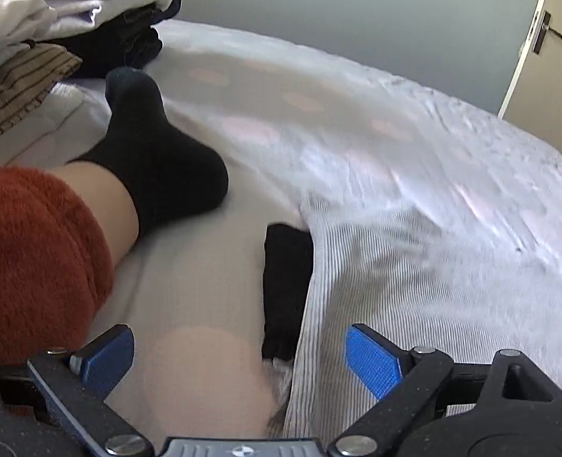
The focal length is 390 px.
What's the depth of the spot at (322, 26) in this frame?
From the look of it, the spot at (322, 26) is 1760 mm from the camera.
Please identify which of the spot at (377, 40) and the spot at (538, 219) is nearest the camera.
In the depth comparison of the spot at (377, 40) and the spot at (538, 219), the closer one is the spot at (538, 219).
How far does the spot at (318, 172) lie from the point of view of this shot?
The camera sees the spot at (318, 172) at a depth of 406 mm.
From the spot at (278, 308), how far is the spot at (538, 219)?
As the crow flies, the spot at (278, 308) to the spot at (538, 219) is 503 mm.
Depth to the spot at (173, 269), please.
From the look of it, the spot at (173, 269) is 243 mm from the camera.
